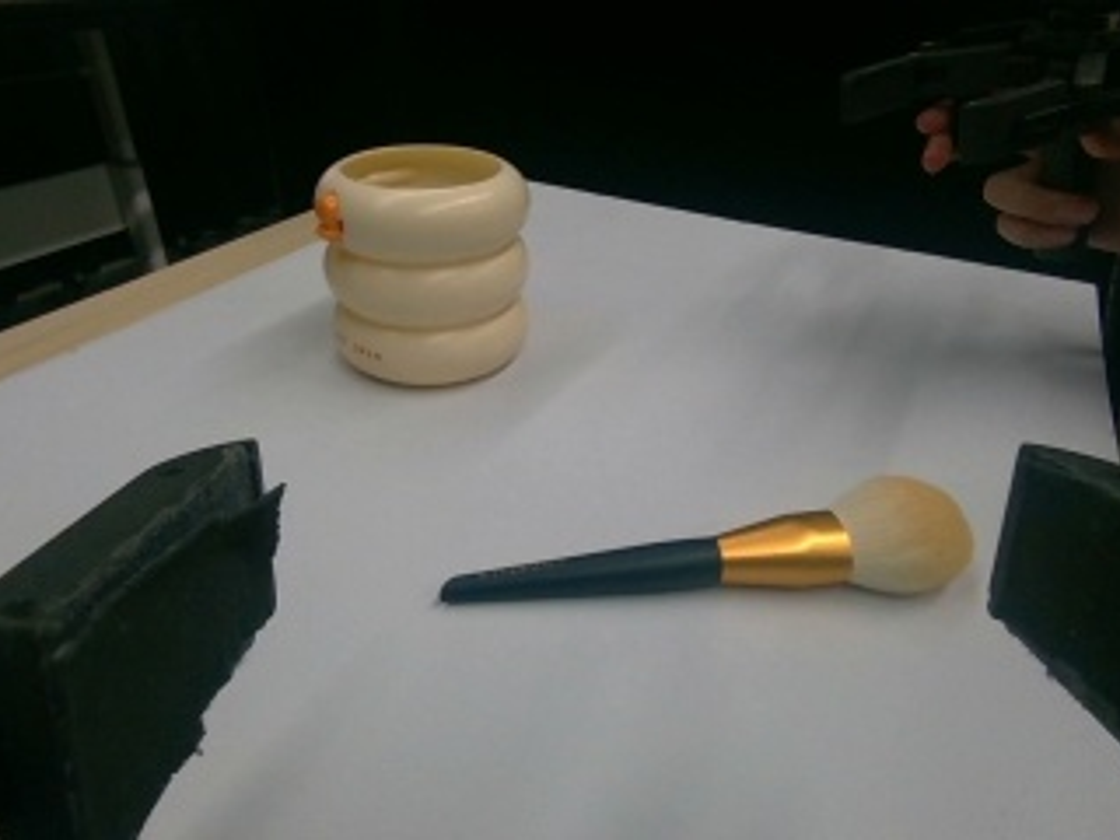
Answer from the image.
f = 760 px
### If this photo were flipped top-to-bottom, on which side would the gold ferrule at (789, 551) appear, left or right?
Right.

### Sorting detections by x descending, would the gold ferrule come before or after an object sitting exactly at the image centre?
Before.

